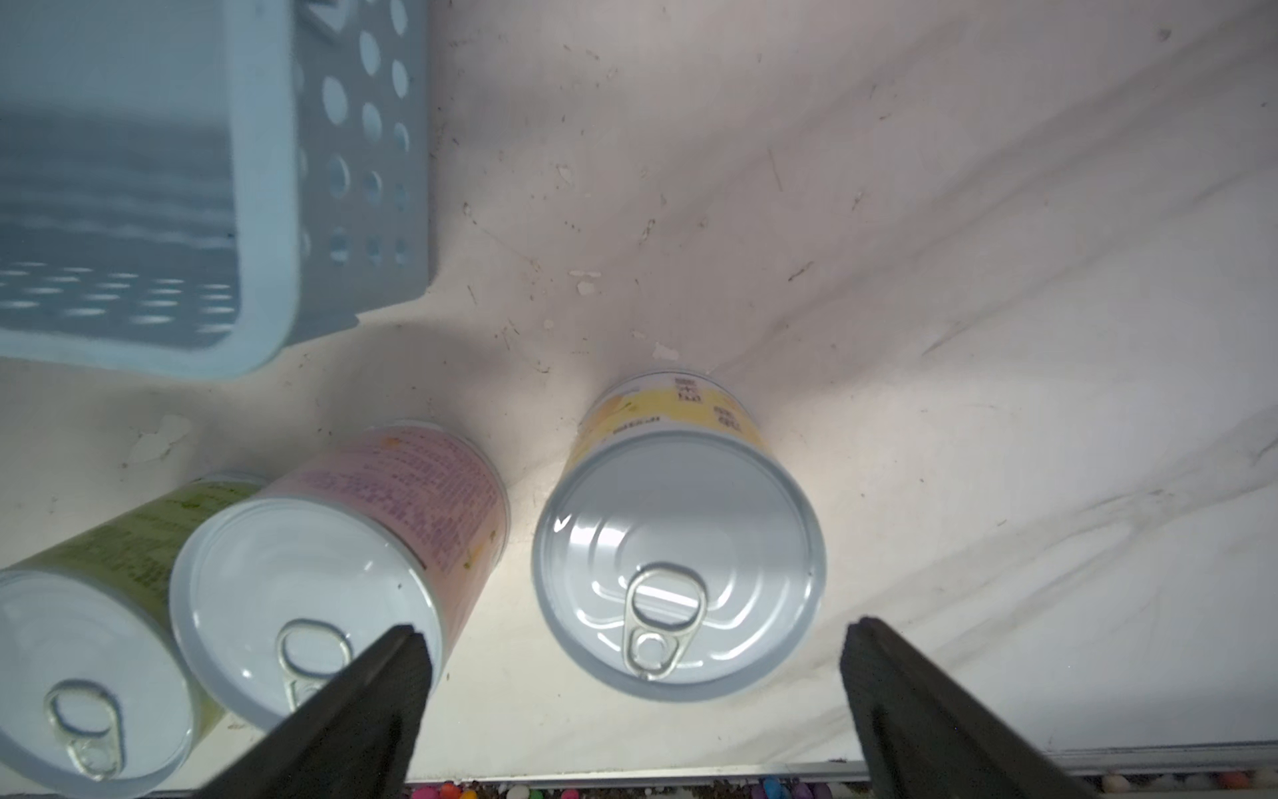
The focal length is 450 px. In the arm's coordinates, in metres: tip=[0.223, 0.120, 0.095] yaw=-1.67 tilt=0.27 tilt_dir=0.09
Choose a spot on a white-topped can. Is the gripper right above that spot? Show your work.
White-topped can: pixel (676, 544)
Spot straight below the gripper: (638, 577)
Gap right in the image ≈ 0.009 m
Gap up in the image ≈ 0.009 m
Image right, in the arm's axes = (cos(yaw), sin(yaw)) = (cos(-1.67), sin(-1.67)) = (-0.099, -0.995)
Image up, in the arm's axes = (-sin(yaw), cos(yaw)) = (0.995, -0.099)
Move = gap right × image right + gap up × image up = 0.009 × (-0.099, -0.995) + 0.009 × (0.995, -0.099) = (0.008, -0.010) m
New position = tip + move = (0.223, 0.120) + (0.008, -0.010) = (0.231, 0.110) m
Distance to move = √(0.008² + (-0.010)²) = 0.013 m
Lined up (within 0.02 m)? 0.013 < 0.02, so yes
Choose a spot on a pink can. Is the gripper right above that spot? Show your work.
Pink can: pixel (366, 544)
Spot straight below the gripper: (638, 577)
Gap right in the image ≈ -0.071 m
Gap up in the image ≈ 0.008 m
Image right, in the arm's axes = (cos(yaw), sin(yaw)) = (cos(-1.67), sin(-1.67)) = (-0.099, -0.995)
Image up, in the arm's axes = (-sin(yaw), cos(yaw)) = (0.995, -0.099)
Move = gap right × image right + gap up × image up = -0.071 × (-0.099, -0.995) + 0.008 × (0.995, -0.099) = (0.015, 0.070) m
New position = tip + move = (0.223, 0.120) + (0.015, 0.070) = (0.238, 0.190) m
Distance to move = √(0.015² + 0.070²) = 0.072 m
Lined up (within 0.02 m)? 0.072 ≥ 0.02, so no
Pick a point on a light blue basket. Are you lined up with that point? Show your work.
Light blue basket: pixel (215, 137)
Spot straight below the gripper: (638, 577)
Gap right in the image ≈ -0.147 m
Gap up in the image ≈ 0.115 m
Image right, in the arm's axes = (cos(yaw), sin(yaw)) = (cos(-1.67), sin(-1.67)) = (-0.099, -0.995)
Image up, in the arm's axes = (-sin(yaw), cos(yaw)) = (0.995, -0.099)
Move = gap right × image right + gap up × image up = -0.147 × (-0.099, -0.995) + 0.115 × (0.995, -0.099) = (0.129, 0.135) m
New position = tip + move = (0.223, 0.120) + (0.129, 0.135) = (0.352, 0.255) m
Distance to move = √(0.129² + 0.135²) = 0.187 m
Lined up (within 0.02 m)? 0.187 ≥ 0.02, so no
